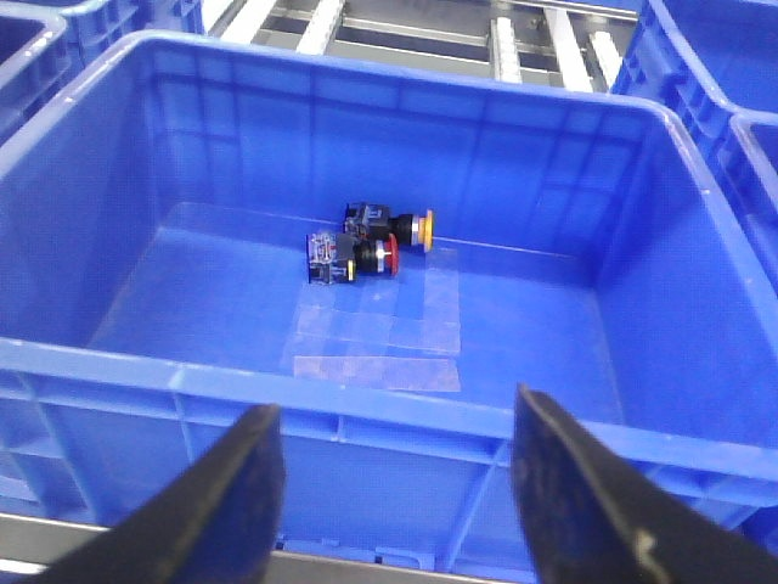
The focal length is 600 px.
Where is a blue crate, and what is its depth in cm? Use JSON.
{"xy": [592, 274], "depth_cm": 55.0}
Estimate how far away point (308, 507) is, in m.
0.319
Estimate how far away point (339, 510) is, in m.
0.318
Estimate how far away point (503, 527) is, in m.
0.310
